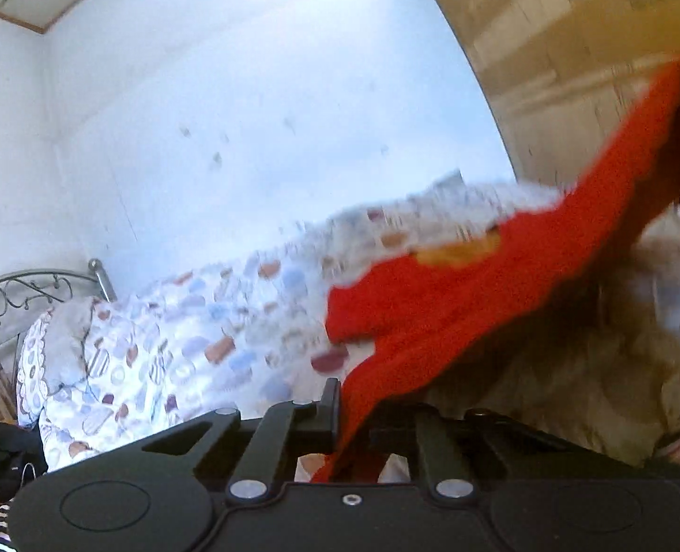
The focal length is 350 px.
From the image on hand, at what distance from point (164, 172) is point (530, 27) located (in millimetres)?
1792

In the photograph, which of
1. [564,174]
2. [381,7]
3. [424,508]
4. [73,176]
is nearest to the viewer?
[424,508]

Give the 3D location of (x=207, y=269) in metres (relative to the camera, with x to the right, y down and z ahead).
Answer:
(-0.370, -0.023, 0.941)

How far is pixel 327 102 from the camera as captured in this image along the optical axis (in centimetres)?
156.9

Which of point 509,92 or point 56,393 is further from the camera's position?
point 509,92

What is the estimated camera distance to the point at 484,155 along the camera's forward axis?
160.6 centimetres

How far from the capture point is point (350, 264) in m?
0.742

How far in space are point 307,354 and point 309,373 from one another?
7.6 cm

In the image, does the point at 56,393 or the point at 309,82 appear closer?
the point at 56,393

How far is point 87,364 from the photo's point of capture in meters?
0.720

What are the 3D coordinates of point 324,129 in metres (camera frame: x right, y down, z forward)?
(-0.076, -0.708, 1.598)

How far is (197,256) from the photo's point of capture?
172.2 cm

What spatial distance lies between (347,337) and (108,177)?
1.883m

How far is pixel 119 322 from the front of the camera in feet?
2.731

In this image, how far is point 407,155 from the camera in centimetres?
161.8

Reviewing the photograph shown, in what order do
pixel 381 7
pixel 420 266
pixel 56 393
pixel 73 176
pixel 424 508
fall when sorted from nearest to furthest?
pixel 424 508
pixel 420 266
pixel 56 393
pixel 381 7
pixel 73 176

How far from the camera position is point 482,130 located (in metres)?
1.578

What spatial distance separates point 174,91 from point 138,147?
13.98 inches

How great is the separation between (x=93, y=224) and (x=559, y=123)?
7.736 feet

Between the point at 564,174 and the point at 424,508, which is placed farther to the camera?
the point at 564,174

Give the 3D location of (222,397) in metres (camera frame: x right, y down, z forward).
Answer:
(-0.168, 0.169, 0.459)

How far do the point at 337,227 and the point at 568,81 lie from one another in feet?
3.189

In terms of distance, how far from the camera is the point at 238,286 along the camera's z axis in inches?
32.30
